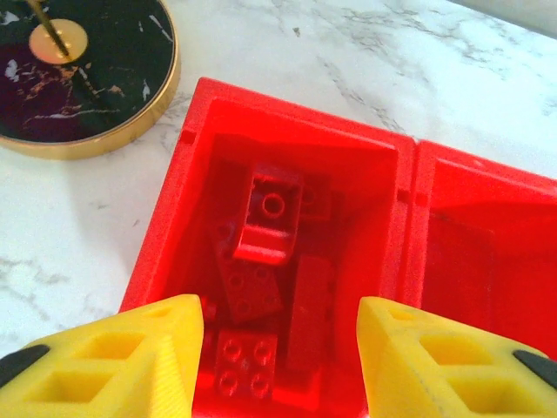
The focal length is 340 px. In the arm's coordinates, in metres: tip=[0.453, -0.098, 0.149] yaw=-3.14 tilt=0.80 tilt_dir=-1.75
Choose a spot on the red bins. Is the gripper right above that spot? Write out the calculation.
Red bins: at (170, 219)
Spot straight below the gripper: (246, 306)
Error right in the image ~ -0.040 m
Error up in the image ~ 0.038 m
Image right, in the arm's axes = (cos(yaw), sin(yaw)) = (cos(-3.14), sin(-3.14)) = (-1.000, -0.002)
Image up, in the arm's axes = (-sin(yaw), cos(yaw)) = (0.002, -1.000)
Move = error right * image right + error up * image up = -0.040 * (-1.000, -0.002) + 0.038 * (0.002, -1.000) = (0.040, -0.038) m
Goal = tip + move = (0.453, -0.098) + (0.040, -0.038) = (0.493, -0.136) m
Distance to move = sqrt(0.040**2 + (-0.038)**2) = 0.055 m
Lined up (within 0.02 m)? 0.055 >= 0.02, so no
